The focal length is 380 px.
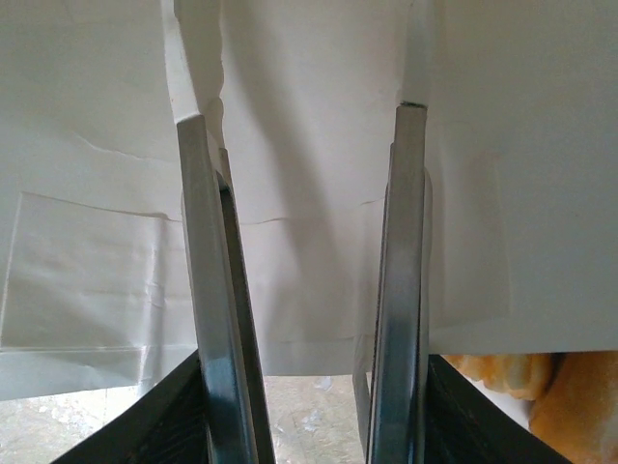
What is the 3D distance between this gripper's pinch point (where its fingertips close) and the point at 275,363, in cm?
9.8

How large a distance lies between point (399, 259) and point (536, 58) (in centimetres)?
17.3

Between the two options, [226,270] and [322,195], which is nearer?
[226,270]

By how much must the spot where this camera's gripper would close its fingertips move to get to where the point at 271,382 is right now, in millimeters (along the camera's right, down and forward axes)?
(-20, 41, 87)

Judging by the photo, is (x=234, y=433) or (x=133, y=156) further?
(x=133, y=156)

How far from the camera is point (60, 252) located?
177mm

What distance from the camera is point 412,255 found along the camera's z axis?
0.264 feet

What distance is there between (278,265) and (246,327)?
102mm

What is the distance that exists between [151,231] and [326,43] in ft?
0.424

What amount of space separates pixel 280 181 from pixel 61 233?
0.108 metres

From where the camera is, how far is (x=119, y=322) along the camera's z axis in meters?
0.179

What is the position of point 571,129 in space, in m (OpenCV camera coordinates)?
(0.129, -0.049, 0.184)

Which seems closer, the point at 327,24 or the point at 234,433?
the point at 234,433

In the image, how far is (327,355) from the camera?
0.190 metres

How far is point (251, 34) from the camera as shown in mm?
182

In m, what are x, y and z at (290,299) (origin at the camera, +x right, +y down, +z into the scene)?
(-0.009, 0.034, 0.189)

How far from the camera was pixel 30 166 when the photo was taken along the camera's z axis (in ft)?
0.577

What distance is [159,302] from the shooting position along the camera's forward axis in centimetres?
18.4

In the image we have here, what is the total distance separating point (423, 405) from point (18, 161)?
0.650 ft

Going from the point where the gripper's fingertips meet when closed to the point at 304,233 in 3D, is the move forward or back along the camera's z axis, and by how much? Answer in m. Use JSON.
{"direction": "forward", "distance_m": 0.097}

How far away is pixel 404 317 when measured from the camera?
0.252ft

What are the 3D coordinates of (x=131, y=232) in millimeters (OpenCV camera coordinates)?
(-87, 1, 185)

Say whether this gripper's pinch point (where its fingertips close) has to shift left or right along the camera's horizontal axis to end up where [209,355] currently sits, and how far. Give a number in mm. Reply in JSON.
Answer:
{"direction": "left", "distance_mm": 22}

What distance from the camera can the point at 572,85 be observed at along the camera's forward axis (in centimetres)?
18.7

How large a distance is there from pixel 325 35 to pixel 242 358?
0.170 metres
